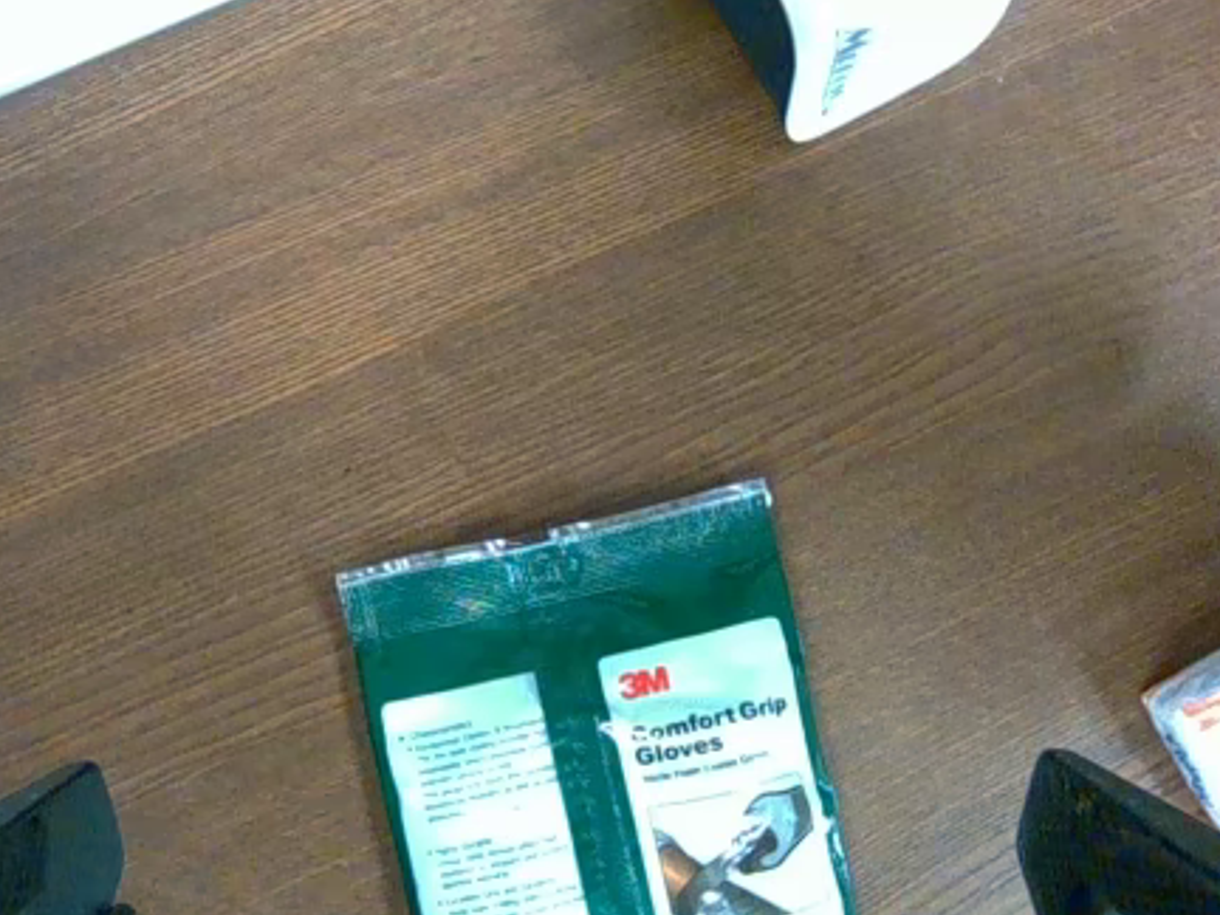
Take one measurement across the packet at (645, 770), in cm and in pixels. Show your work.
True span: about 13.6 cm
Opposite edges: (393, 826), (815, 733)
Span in pixels = sqrt((815 - 393)^2 + (826 - 733)^2) = 432 px
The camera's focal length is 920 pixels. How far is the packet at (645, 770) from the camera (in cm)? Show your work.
Distance = focal length * true span / span in pixels = 920 * 13.6 / 432 = 29.0 cm
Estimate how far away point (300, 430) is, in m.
0.317
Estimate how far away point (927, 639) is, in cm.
30.6
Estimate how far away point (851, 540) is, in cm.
31.1
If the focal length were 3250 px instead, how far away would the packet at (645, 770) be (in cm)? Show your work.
Distance = focal length * true span / span in pixels = 3250 * 13.6 / 432 = 102.3 cm
